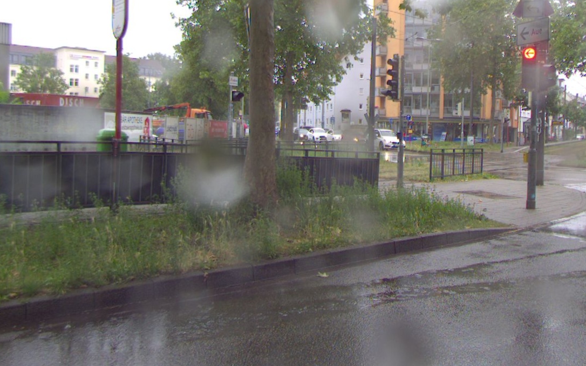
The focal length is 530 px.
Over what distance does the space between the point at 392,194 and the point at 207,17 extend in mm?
21428

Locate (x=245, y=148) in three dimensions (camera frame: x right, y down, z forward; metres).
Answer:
(-0.61, -0.45, 7.05)

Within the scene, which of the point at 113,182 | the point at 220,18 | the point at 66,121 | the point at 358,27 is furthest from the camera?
the point at 358,27

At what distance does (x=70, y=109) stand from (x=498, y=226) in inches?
612

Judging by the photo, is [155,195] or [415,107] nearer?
[155,195]

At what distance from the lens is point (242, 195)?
22.7ft

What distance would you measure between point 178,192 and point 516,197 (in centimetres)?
812

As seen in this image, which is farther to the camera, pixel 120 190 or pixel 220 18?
pixel 220 18

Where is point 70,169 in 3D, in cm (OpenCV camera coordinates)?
(-289, -19, 719)

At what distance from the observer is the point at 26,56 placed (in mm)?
54816

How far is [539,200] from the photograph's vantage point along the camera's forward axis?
10.9 metres

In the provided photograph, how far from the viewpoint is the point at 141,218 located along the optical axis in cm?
703

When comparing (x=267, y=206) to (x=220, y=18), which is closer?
(x=267, y=206)

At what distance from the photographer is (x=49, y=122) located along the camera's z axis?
1809 centimetres

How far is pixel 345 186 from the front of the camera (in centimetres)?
855

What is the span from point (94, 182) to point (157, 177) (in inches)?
35.1

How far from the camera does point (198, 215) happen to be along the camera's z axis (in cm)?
655

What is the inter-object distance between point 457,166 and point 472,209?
12194 millimetres

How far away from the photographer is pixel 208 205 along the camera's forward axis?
21.7 ft

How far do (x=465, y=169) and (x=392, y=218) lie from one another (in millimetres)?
11885

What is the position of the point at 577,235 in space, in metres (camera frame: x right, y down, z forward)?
(4.09, 0.73, 7.48)

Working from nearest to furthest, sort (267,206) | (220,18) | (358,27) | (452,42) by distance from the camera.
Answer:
1. (267,206)
2. (220,18)
3. (358,27)
4. (452,42)

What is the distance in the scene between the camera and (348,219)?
7.39 meters
